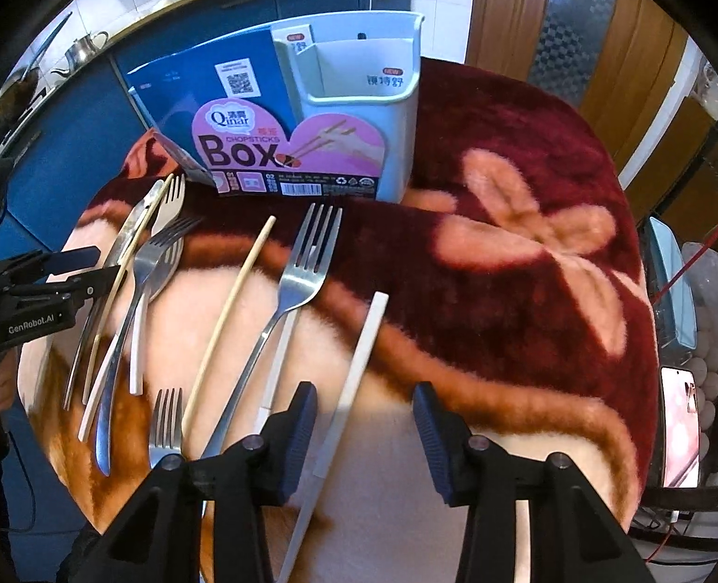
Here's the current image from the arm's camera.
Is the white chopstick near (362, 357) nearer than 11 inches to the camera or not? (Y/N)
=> Y
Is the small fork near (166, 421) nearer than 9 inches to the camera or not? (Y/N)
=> Y
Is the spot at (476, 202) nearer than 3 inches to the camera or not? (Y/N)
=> N
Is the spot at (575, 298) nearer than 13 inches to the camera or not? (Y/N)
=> Y
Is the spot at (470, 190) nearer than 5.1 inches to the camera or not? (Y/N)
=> N
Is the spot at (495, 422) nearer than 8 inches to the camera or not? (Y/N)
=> Y
